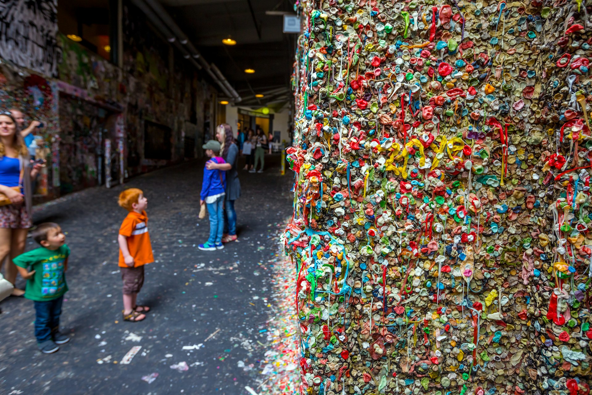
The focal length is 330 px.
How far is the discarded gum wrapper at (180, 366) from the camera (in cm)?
258.8
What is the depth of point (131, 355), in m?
2.742
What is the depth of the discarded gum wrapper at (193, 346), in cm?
283.2
